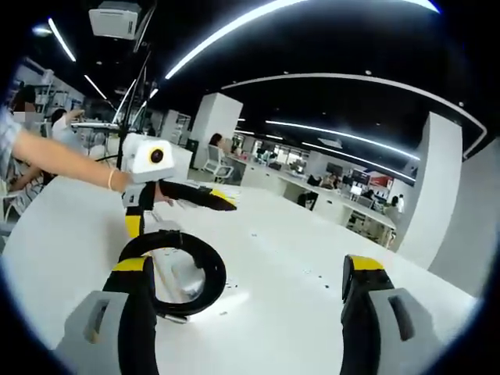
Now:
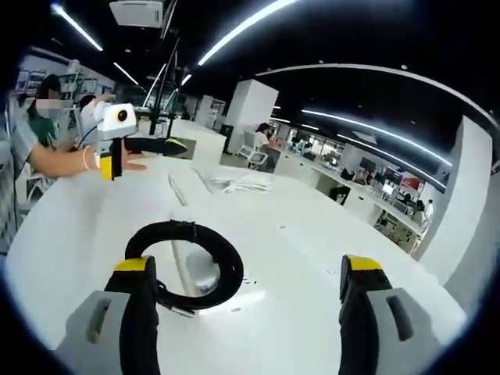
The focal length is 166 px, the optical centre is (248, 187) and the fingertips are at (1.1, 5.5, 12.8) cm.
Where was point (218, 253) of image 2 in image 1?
[203, 258]
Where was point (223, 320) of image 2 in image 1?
[212, 325]
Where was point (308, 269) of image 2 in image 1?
[287, 272]
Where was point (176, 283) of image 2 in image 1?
[162, 291]
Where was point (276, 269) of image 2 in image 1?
[255, 274]
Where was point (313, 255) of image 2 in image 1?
[290, 259]
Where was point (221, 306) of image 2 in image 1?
[209, 310]
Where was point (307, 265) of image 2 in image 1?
[285, 268]
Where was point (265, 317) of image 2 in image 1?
[252, 317]
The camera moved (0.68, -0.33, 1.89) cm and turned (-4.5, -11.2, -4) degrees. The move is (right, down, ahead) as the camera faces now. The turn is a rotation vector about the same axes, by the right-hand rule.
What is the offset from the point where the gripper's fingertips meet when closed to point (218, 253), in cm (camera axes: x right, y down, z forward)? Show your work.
Match in image 1: (203, 258)
Lens distortion: too large to triangulate
Depth by eye: about 11.2 cm
Right of the camera: about -2.1 cm
Down from the camera: about 4.8 cm
From the fingertips = (right, down, depth) - fingertips = (-2.1, 4.8, 11.2) - (1.1, 5.5, 12.8) = (-3.2, -0.7, -1.6) cm
Would closing now pinch that exact spot? maybe
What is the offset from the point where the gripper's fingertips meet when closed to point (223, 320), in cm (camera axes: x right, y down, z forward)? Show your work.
Match in image 1: (212, 325)
Lens distortion: too large to triangulate
Depth by eye: about 14.7 cm
Right of the camera: about -3.0 cm
Down from the camera: about 15.8 cm
From the fingertips = (right, down, depth) - fingertips = (-3.0, 15.8, 14.7) - (1.1, 5.5, 12.8) = (-4.1, 10.3, 1.9) cm
Would closing now pinch that exact spot? no
